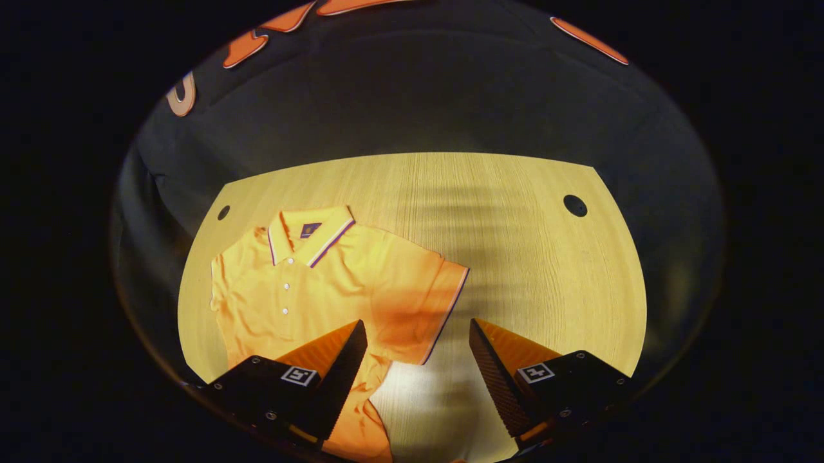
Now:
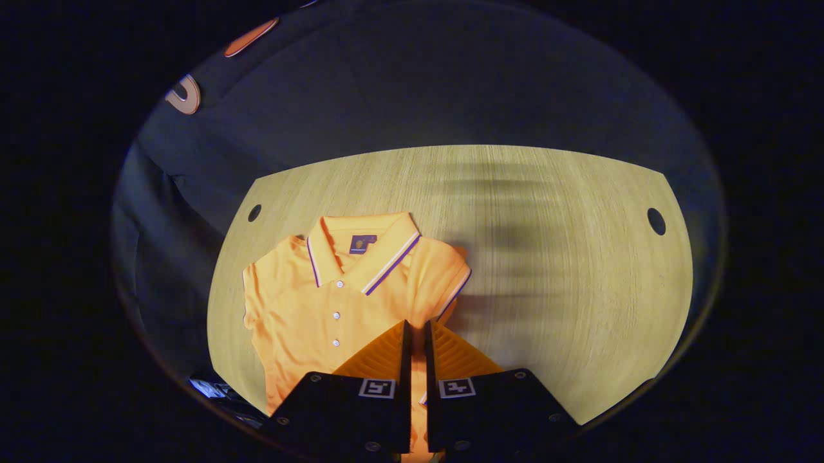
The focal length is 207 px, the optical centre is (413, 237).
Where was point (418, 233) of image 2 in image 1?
[352, 219]
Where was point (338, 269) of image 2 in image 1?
[290, 249]
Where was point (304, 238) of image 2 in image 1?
[265, 229]
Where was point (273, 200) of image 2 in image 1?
[241, 201]
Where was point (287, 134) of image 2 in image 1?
[259, 143]
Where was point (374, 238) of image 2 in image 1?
[319, 225]
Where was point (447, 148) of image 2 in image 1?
[384, 157]
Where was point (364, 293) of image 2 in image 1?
[309, 266]
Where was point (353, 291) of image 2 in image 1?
[300, 265]
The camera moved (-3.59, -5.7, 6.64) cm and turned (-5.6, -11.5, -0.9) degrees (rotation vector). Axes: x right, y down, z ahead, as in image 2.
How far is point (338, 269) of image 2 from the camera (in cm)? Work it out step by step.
Match in image 1: (290, 249)
Lens distortion: too large to triangulate
Depth: about 25.6 cm
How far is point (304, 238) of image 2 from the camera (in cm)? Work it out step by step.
Match in image 1: (265, 229)
Lens distortion: too large to triangulate
Depth: about 30.9 cm
